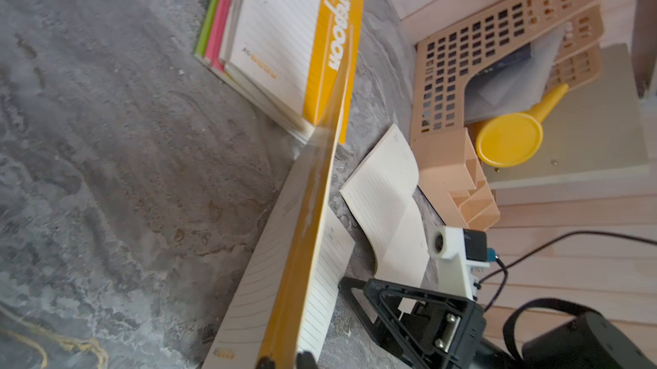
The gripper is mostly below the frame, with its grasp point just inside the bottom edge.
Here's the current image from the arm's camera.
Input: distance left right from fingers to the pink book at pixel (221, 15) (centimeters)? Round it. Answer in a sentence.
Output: Relative to the jaws, the side-to-side position of the pink book at pixel (221, 15) is 5 centimeters to the left.
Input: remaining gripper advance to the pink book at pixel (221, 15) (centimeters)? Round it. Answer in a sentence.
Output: Projected onto the approach axis, the distance from the fingertips to the pink book at pixel (221, 15) comes to 20 centimeters.
